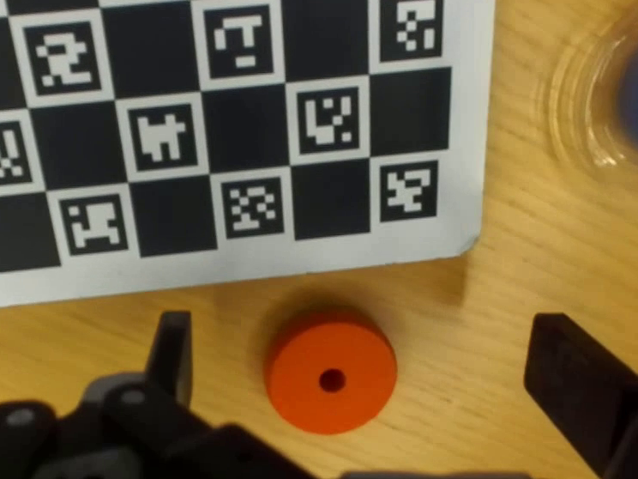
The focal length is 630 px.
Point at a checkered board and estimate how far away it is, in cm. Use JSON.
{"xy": [21, 118], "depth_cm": 14.7}
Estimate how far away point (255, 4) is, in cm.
14.2
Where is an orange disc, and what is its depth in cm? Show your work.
Location: (330, 369)
Opposite edges: (266, 385), (396, 359)
Size in pixels = sqrt((396 - 266)**2 + (385 - 359)**2) = 133 px
True size ~ 3.7 cm
Distance = focal length * true size / size in pixels = 630 * 3.7 / 133 = 17.5 cm
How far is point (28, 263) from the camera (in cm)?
16.0
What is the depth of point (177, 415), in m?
0.109
